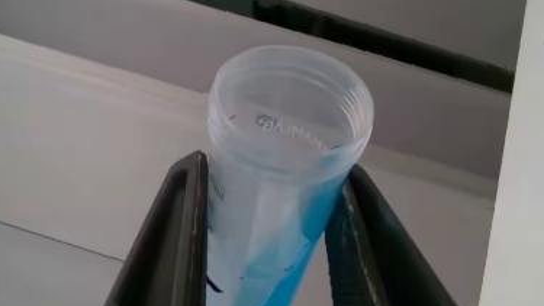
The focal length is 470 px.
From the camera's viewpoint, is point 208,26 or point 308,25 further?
point 308,25

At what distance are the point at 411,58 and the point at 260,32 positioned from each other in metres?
0.68

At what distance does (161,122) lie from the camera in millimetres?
859

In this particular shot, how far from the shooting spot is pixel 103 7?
3.412 feet

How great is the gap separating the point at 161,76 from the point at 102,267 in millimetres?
460

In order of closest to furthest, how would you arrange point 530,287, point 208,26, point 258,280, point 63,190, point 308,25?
point 258,280
point 530,287
point 63,190
point 208,26
point 308,25

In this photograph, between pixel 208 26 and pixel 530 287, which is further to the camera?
pixel 208 26

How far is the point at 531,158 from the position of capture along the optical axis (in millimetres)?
340

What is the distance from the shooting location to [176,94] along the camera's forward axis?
33.86 inches

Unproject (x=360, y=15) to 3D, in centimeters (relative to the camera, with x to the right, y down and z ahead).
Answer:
(25.7, -40.7, 146.8)

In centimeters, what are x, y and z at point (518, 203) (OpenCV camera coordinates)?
(16.6, 3.5, 33.6)

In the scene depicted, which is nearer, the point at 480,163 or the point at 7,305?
the point at 7,305

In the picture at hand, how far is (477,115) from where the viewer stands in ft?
3.54

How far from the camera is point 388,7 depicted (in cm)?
147.6

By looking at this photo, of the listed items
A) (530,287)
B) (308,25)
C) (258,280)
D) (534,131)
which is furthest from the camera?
(308,25)

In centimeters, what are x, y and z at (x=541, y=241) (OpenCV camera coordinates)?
(16.2, 5.4, 30.0)

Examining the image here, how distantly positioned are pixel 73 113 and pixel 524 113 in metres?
0.75

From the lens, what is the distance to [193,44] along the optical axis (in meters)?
1.06

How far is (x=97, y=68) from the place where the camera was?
2.799 feet

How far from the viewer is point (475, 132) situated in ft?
3.58

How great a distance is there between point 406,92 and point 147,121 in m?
0.57

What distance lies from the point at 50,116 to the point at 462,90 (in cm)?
85.6

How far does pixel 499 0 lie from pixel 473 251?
91.5 cm
